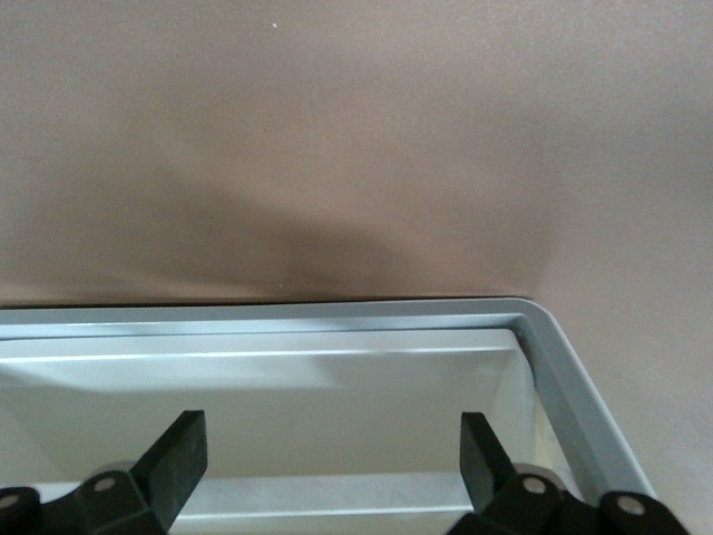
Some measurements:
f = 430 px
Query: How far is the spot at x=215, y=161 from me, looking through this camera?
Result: Estimated at 16.4 cm.
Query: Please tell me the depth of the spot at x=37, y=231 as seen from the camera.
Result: Roughly 18.3 cm.
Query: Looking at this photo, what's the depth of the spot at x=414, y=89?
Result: Depth: 14.8 cm.
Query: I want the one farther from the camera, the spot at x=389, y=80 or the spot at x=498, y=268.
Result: The farther one is the spot at x=498, y=268.
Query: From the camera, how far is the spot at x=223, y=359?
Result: 19.2 cm, roughly.
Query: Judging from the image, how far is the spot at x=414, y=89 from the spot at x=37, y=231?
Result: It's about 16.7 cm.
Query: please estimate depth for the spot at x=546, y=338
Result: About 18.4 cm from the camera.
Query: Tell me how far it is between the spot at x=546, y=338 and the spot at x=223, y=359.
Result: They're about 14.1 cm apart.
